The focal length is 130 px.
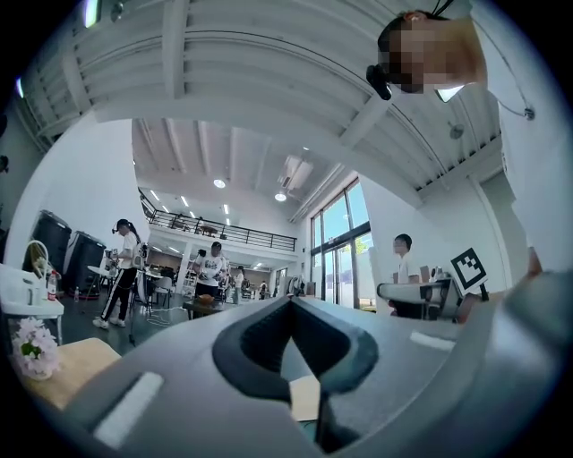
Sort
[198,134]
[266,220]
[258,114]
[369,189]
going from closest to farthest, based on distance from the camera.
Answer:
1. [258,114]
2. [369,189]
3. [198,134]
4. [266,220]

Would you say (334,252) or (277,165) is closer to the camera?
(334,252)

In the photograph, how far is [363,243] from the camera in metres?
3.55

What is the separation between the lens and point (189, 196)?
5.67m

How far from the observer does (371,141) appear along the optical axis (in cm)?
129.8

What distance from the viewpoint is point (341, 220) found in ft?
15.15

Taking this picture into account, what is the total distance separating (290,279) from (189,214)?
637.6 cm

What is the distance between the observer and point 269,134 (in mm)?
1136

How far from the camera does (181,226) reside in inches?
212.42

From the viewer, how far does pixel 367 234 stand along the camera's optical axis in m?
3.50

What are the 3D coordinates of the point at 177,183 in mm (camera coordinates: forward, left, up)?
(5494, 5495, 2332)

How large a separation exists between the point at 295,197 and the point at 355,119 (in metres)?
5.40

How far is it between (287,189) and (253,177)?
1.82 m

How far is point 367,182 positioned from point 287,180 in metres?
2.68

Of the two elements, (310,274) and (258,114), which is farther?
(310,274)

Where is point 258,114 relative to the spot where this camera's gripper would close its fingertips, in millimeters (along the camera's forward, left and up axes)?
(928, 284, 1148)

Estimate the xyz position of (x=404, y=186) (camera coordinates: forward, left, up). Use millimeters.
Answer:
(1677, -1826, 686)

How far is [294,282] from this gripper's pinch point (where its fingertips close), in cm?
579.2

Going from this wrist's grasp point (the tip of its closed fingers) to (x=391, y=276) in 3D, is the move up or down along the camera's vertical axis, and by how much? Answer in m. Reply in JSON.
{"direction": "down", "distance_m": 0.865}

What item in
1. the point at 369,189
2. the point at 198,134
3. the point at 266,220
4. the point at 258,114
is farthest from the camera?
the point at 266,220

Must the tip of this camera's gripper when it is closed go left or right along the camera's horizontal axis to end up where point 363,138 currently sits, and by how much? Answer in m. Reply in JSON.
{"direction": "right", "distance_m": 0.875}

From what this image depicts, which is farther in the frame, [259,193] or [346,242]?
[259,193]

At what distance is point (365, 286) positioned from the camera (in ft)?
10.28

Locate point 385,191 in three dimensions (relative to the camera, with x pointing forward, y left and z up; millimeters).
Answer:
(2697, -2285, 898)

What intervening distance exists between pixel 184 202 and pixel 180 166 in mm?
1829

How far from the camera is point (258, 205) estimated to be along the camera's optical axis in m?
6.73

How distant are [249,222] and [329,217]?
3.75 metres
